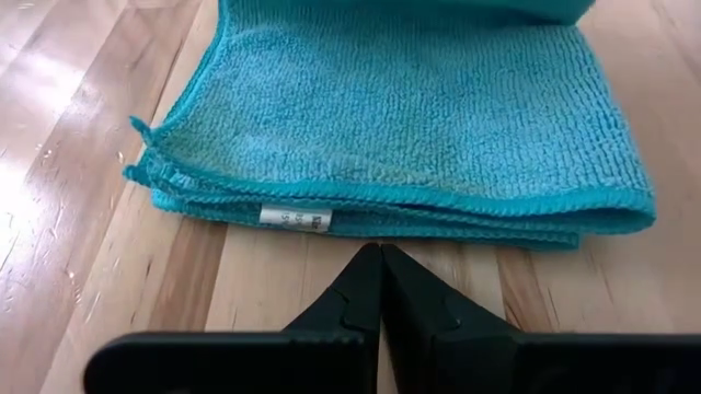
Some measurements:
Q: the spot at pixel (578, 199) or the spot at pixel (412, 91) nearer to camera
A: The spot at pixel (578, 199)
Q: How far apart are the spot at pixel (623, 241) and the white label located at (294, 219) in real space, point to point? Use cm. No need to be exact. Say it as you would aloud.
A: Ten centimetres
Q: Need depth of the spot at pixel (640, 274) from the camera. Use cm. No need to be exact. Say it as you would aloud.
A: Ten centimetres
Q: How far is the white label located at (294, 219) from me, looking through this camera? Use cm. No need to be exact. Say it as you would aloud.
A: Ten centimetres
Q: Is the separation between the spot at pixel (592, 264) and the camera under 7 centimetres? Return a boolean.
A: False
Q: which of the spot at pixel (148, 47) and the spot at pixel (623, 241) does the camera see from farther away
A: The spot at pixel (148, 47)
Q: Determine whether the spot at pixel (176, 269) is located at a distance greater than 9 centimetres from the camera. Return a boolean.
A: True
